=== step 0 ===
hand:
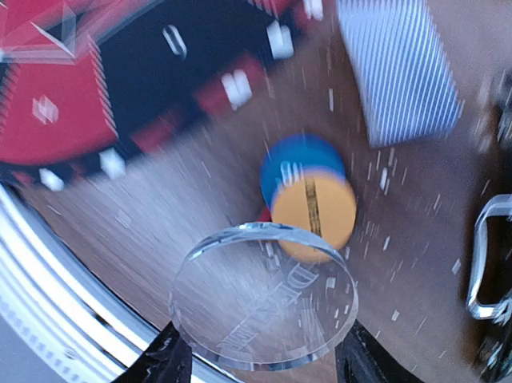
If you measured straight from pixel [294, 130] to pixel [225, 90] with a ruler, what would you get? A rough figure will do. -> 2 inches
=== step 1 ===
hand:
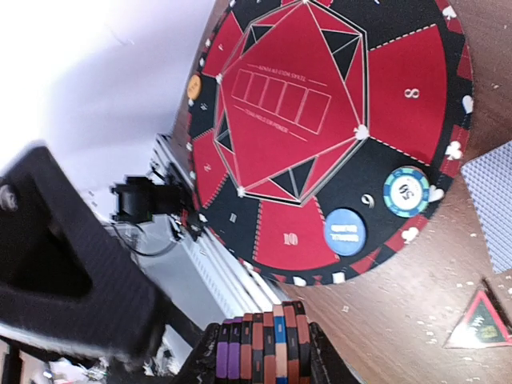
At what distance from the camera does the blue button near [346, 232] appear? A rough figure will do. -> 10 inches
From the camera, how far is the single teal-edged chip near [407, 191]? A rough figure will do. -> 8 inches
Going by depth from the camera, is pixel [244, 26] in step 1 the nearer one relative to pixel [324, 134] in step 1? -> no
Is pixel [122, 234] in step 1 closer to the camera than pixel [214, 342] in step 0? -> no
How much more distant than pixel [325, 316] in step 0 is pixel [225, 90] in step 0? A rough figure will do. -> 3 inches
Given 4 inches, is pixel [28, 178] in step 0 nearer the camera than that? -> no
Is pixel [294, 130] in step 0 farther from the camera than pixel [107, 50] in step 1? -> no
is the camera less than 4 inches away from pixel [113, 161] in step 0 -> no
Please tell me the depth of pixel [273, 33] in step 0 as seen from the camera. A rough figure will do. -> 6 inches
